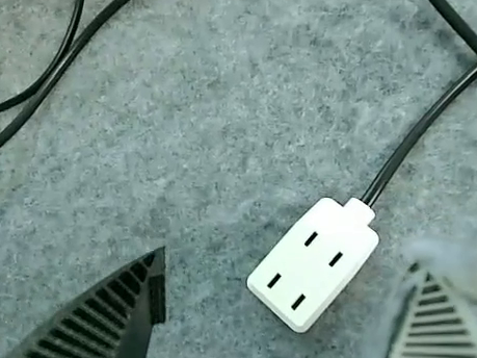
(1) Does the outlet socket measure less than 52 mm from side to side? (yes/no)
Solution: Yes
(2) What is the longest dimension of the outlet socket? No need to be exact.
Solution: close to 56 mm
